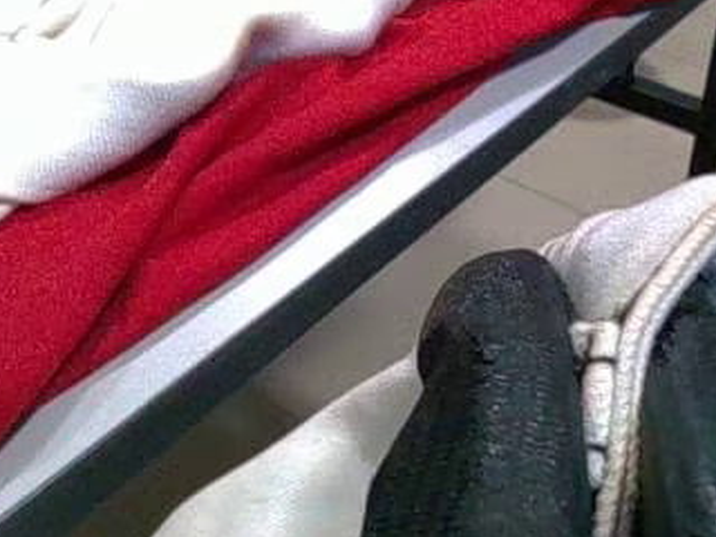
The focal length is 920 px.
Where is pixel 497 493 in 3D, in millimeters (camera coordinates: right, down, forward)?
(9, 15, 60)

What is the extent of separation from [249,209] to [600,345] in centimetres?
17.4

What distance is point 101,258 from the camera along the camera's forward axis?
0.713 feet

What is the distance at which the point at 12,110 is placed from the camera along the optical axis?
0.25m

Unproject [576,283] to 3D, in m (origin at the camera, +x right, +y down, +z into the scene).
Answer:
(0.021, 0.002, 0.087)

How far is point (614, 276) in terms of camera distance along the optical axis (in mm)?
82

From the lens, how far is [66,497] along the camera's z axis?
0.19 m

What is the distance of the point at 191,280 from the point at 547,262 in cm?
14.2

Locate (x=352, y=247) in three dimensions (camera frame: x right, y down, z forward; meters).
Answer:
(-0.001, -0.005, 0.237)

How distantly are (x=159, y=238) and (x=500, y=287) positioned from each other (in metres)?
0.16

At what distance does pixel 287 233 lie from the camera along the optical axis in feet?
0.79

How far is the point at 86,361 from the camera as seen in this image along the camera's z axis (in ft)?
0.68

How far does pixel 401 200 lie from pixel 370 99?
3.4 centimetres

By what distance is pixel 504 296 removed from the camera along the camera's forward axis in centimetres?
8.1

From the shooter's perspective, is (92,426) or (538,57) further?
(538,57)

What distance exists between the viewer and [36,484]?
0.610ft

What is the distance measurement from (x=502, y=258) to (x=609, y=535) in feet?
0.11

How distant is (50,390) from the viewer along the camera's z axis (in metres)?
0.20
